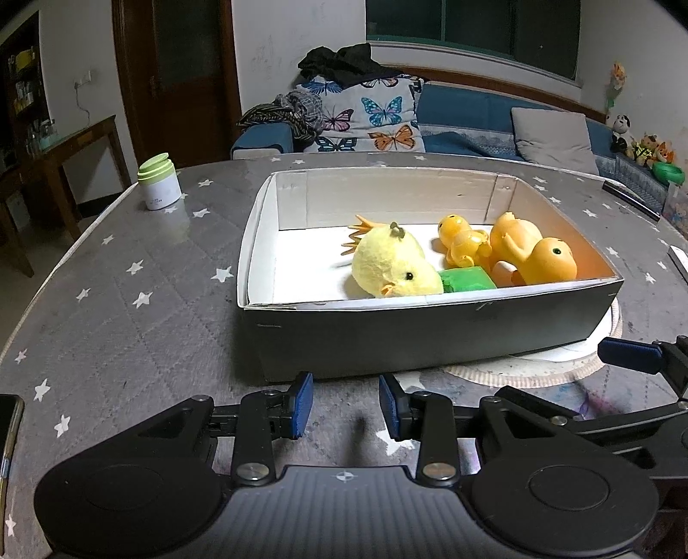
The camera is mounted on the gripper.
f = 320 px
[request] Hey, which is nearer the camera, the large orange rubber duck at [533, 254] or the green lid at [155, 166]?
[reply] the large orange rubber duck
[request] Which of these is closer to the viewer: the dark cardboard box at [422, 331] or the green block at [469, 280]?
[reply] the dark cardboard box
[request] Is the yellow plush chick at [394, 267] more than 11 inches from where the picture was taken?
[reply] no
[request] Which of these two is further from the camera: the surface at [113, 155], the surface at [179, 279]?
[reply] the surface at [113, 155]
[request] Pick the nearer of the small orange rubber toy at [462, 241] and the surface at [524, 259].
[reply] the surface at [524, 259]
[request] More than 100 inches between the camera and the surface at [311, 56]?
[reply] no
